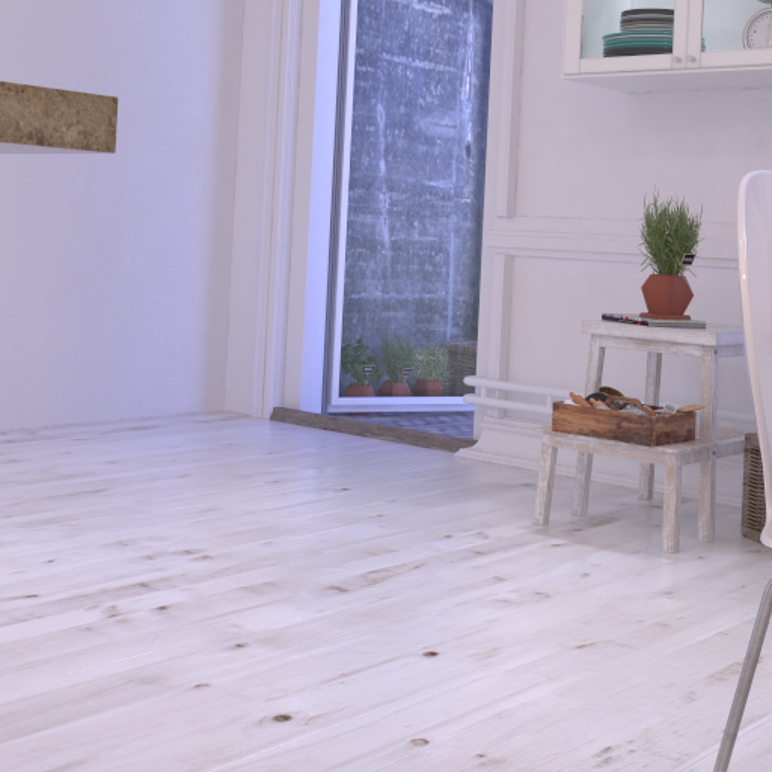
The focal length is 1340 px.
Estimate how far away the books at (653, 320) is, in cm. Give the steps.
Opposite edges: (601, 317), (705, 322)
True size ≈ 28.7 cm
Size in pixels = sqrt((705 - 601)^2 + (322 - 317)^2) = 104 px
Depth = focal length * true size / size in pixels = 1340 * 28.7 / 104 = 369.8 cm
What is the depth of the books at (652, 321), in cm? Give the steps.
Opposite edges: (601, 315), (706, 325)
True size ≈ 29.0 cm
Size in pixels = sqrt((706 - 601)^2 + (325 - 315)^2) = 105 px
Depth = focal length * true size / size in pixels = 1340 * 29.0 / 105 = 370.1 cm
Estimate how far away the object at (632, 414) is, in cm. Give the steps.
Opposite edges: (552, 404), (694, 427)
True size ≈ 37.3 cm
Size in pixels = sqrt((694 - 552)^2 + (427 - 404)^2) = 144 px
Depth = focal length * true size / size in pixels = 1340 * 37.3 / 144 = 347.1 cm
